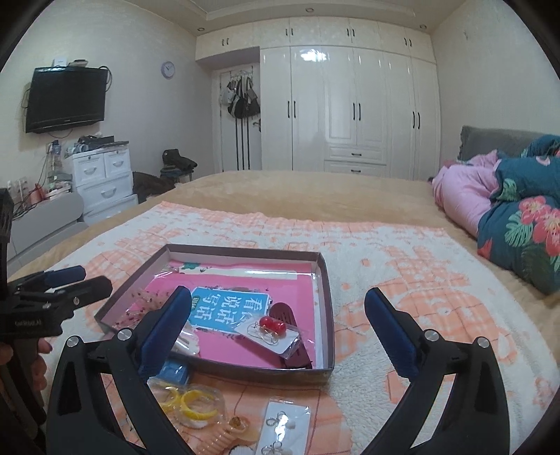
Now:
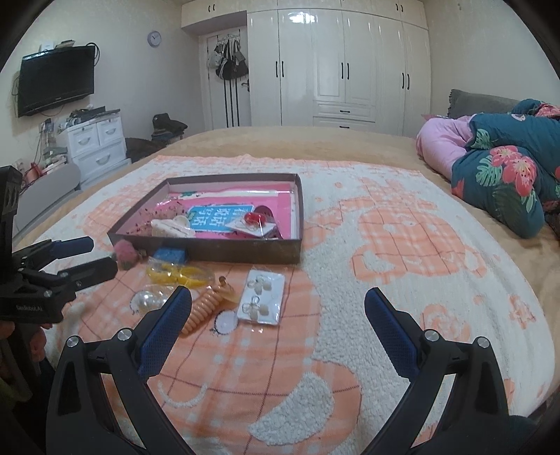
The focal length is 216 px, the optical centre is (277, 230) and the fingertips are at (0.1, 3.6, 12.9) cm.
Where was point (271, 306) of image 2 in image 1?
[296, 449]
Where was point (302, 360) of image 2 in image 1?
out of view
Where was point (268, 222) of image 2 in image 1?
[288, 329]
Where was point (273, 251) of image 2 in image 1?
[297, 378]
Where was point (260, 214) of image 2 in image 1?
[279, 317]
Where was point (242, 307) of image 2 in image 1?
[261, 450]
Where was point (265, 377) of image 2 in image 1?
out of view
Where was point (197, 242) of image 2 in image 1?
[202, 361]
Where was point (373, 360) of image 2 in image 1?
out of view
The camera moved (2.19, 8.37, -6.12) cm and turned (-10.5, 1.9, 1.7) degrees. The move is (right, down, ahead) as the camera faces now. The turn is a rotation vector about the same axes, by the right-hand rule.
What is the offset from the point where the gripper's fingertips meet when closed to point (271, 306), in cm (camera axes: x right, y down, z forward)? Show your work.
Match in image 1: (296, 449)
Lens distortion: too large to triangulate
Depth by eye ≈ 20.1 cm
Right of the camera ≈ -0.6 cm
Down from the camera ≈ 7.4 cm
Offset = (right, down, depth) − fingertips = (-0.6, 7.4, 20.1) − (0.1, 3.6, 12.9) = (-0.7, 3.8, 7.2) cm
Between the fingers? no
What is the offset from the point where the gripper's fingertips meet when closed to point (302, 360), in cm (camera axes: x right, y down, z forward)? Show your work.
Match in image 1: out of view, so can't triangulate
Depth by eye ≈ 15.4 cm
Right of the camera ≈ 2.1 cm
Down from the camera ≈ 10.8 cm
Offset = (right, down, depth) − fingertips = (2.1, 10.8, 15.4) − (0.1, 3.6, 12.9) = (2.0, 7.2, 2.5) cm
Between the fingers? no
